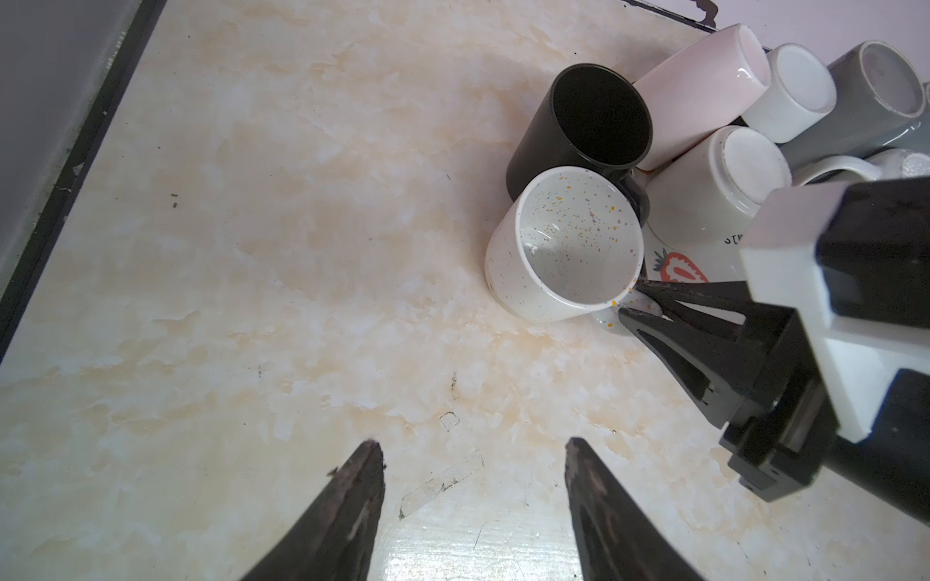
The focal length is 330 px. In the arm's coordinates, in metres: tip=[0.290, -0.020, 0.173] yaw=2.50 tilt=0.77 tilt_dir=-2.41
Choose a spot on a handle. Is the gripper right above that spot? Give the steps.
Handle: at (841, 162)
Going straight down, the gripper lands at: (426, 412)
Error right in the image ≈ 0.380 m
Error up in the image ≈ 0.205 m
Image right, in the arm's axes = (cos(yaw), sin(yaw)) = (cos(2.50), sin(2.50)) = (-0.801, 0.598)
Image up, in the arm's axes = (-sin(yaw), cos(yaw)) = (-0.598, -0.801)
Move = error right · image right + error up · image up = 0.380 · (-0.801, 0.598) + 0.205 · (-0.598, -0.801) = (-0.427, 0.063) m
New position = tip + move = (0.290, -0.020) + (-0.427, 0.063) = (-0.137, 0.043) m
Distance to move = √((-0.427)² + 0.063²) = 0.432 m
Lined up (within 0.02 m)? 0.432 ≥ 0.02, so no
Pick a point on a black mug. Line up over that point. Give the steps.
Black mug: at (608, 105)
Going straight down, the gripper lands at: (426, 412)
Error right in the image ≈ 0.130 m
Error up in the image ≈ 0.216 m
Image right, in the arm's axes = (cos(yaw), sin(yaw)) = (cos(2.50), sin(2.50)) = (-0.801, 0.598)
Image up, in the arm's axes = (-sin(yaw), cos(yaw)) = (-0.598, -0.801)
Move = error right · image right + error up · image up = 0.130 · (-0.801, 0.598) + 0.216 · (-0.598, -0.801) = (-0.233, -0.095) m
New position = tip + move = (0.290, -0.020) + (-0.233, -0.095) = (0.057, -0.115) m
Distance to move = √((-0.233)² + (-0.095)²) = 0.252 m
Lined up already (within 0.02 m)? 0.252 ≥ 0.02, so no
